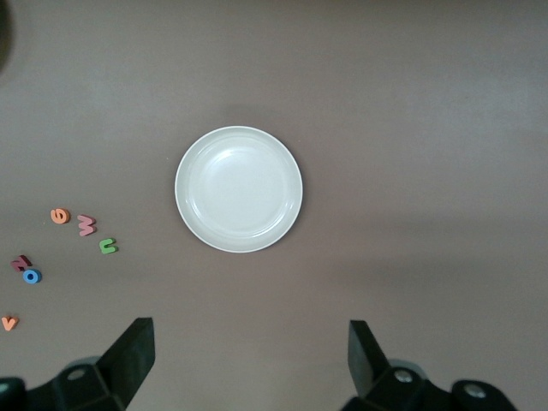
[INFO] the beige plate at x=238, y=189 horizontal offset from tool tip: left: 1.8 inches
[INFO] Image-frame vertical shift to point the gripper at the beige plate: up
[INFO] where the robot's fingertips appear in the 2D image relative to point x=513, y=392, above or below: above
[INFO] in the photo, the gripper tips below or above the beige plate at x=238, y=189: below
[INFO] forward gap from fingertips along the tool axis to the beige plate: 15.0 inches
